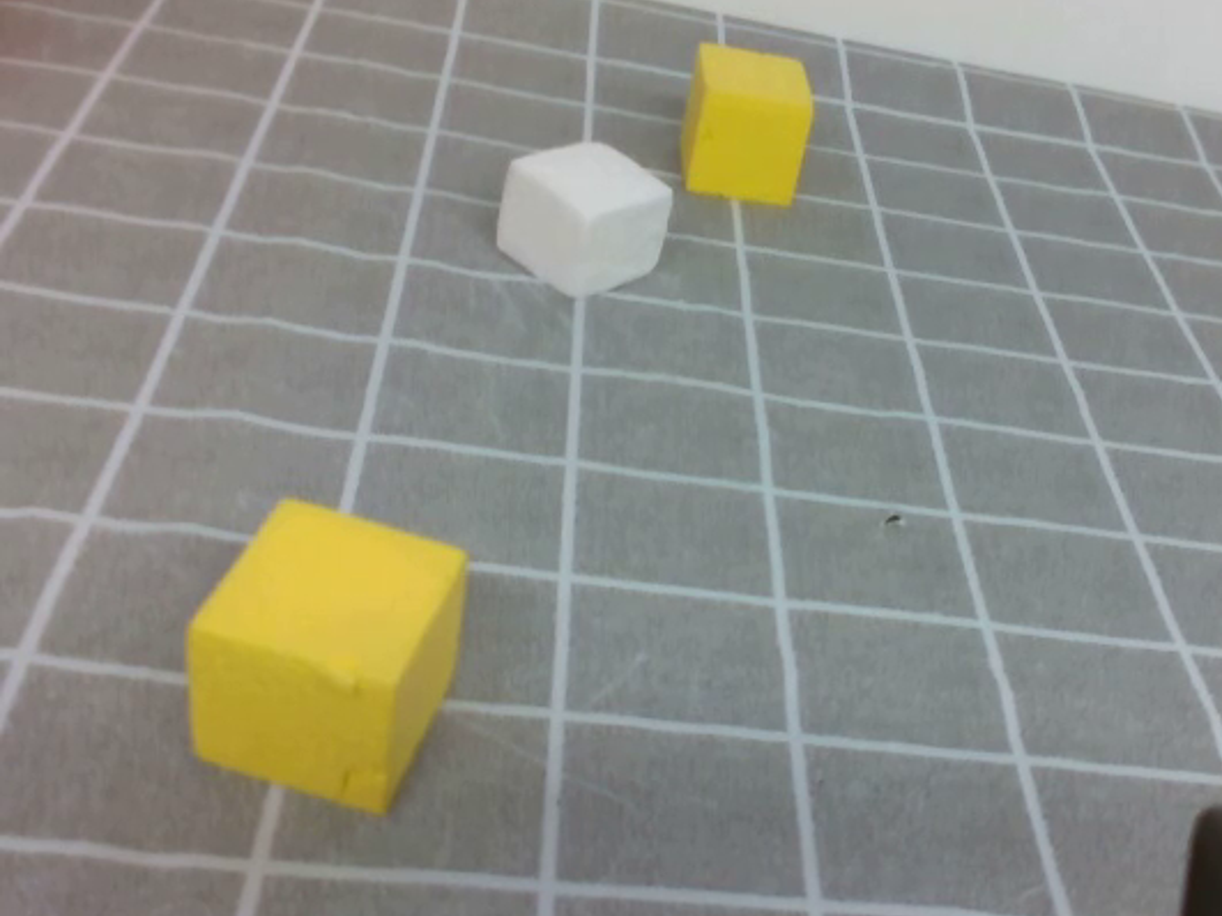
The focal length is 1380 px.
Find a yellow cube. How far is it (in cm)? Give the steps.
Pixel: (325, 643)
Endpoints: (279, 783), (361, 520)
Size in pixels = sqrt((361 - 279)**2 + (783 - 520)**2) = 275 px
Physical size ~ 4.9 cm
Depth = focal length * physical size / size in pixels = 1380 * 4.9 / 275 = 24.6 cm
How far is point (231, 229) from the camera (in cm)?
37.9
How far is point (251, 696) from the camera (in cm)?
23.2
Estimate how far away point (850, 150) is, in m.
0.507
